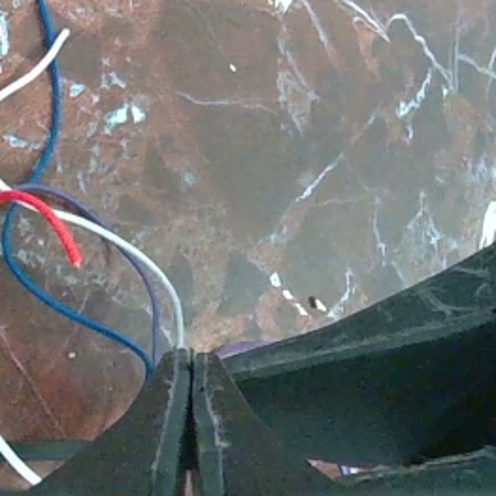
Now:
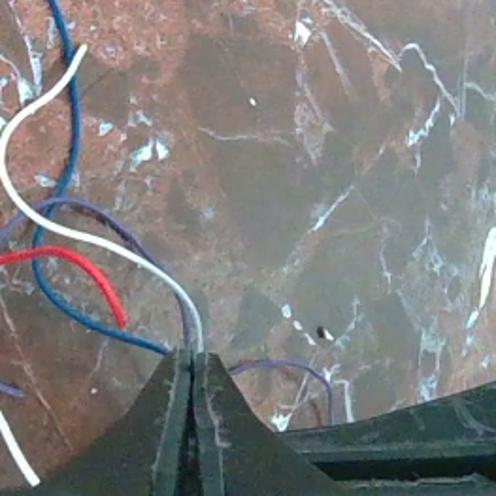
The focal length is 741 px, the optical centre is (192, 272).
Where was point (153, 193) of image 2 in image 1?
[129, 156]
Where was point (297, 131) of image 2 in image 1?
[280, 98]
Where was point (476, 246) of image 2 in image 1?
[474, 219]
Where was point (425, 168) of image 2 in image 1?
[418, 139]
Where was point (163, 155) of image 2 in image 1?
[138, 118]
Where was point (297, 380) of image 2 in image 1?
hidden
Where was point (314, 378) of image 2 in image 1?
hidden
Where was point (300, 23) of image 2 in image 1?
out of view
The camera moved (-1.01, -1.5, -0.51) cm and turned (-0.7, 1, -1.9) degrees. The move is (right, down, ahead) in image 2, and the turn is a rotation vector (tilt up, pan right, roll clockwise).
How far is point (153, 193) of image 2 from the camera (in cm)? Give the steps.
Match in image 1: (129, 156)
Lens distortion: small
Without the rotation = (129, 156) rotated by (0.7, -1, 1.9) degrees = (120, 144)
Disparity in y = 144 - 193 = -49 px
Pixels from centre = 144 - 272 = -128 px
Depth = (focal length × move down - pixels from centre × move ahead) / disparity = (741 × (-1.5) - (-128) × (-0.51)) / (-49) = (-1111.5 - 65.28) / (-49) = -1176.78 / (-49) = 24.0 cm
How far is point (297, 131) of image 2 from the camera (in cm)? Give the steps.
Match in image 1: (280, 98)
Lens distortion: small
Without the rotation = (280, 98) rotated by (0.7, -1, 1.9) degrees = (273, 92)
Disparity in y = 92 - 131 = -39 px
Pixels from centre = 92 - 272 = -180 px
Depth = (focal length × move down - pixels from centre × move ahead) / disparity = (741 × (-1.5) - (-180) × (-0.51)) / (-39) = (-1111.5 - 91.8) / (-39) = -1203.3 / (-39) = 30.9 cm
